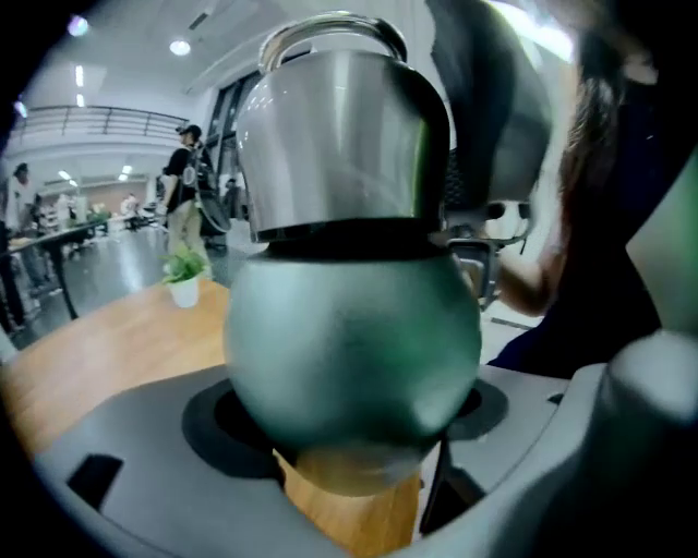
### the depth at pixel x=265, y=150?
a) 4 cm b) 6 cm
a

### distance camera pixel x=272, y=146
4 cm

### Is pixel x=271, y=143 at less than 6 cm from the camera?
a) Yes b) No
a

